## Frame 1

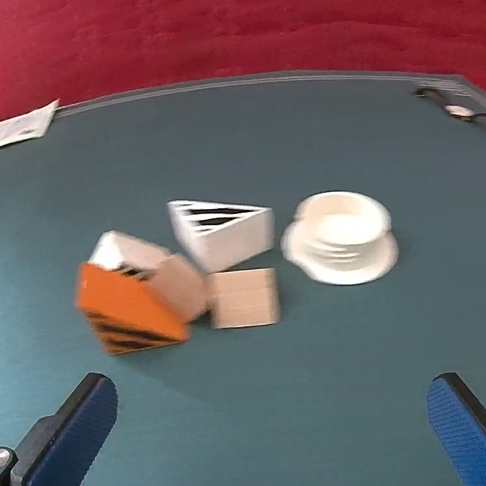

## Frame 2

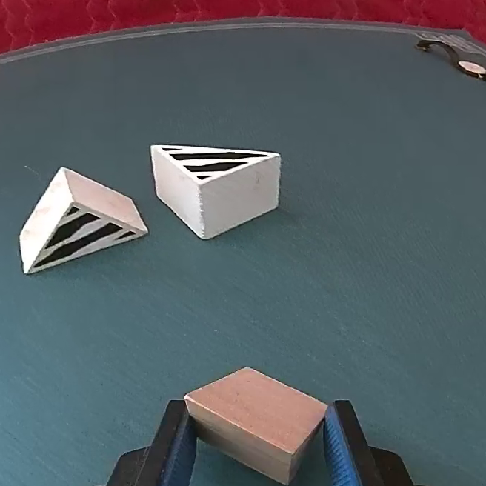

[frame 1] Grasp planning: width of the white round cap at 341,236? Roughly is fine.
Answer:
Width-wise, the white round cap at 341,236 comes in at 3 in.
